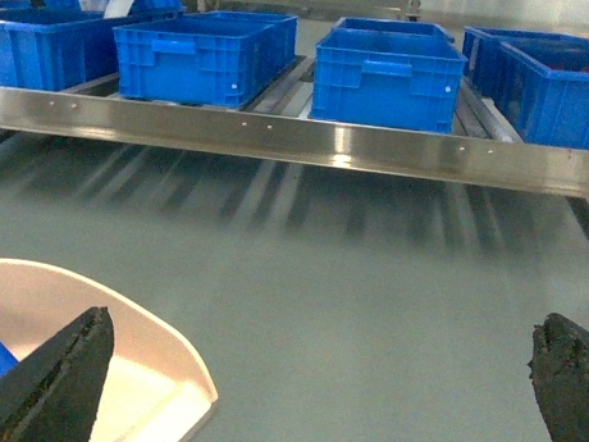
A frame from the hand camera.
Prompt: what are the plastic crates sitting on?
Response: a metal shelf or rack

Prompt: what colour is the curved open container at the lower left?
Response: beige

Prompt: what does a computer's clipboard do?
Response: it temporarily holds whatever you copy or cut so you can paste it somewhere else.

Prompt: Depth reading at the spot at pixel 164,106 in millimetres?
Response: 1137 mm

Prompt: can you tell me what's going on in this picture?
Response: a gripper's dark fingertips are over a smooth grey surface, with a pale curved container at the lower left and a row of blue plastic crates on a metal rack at the back.

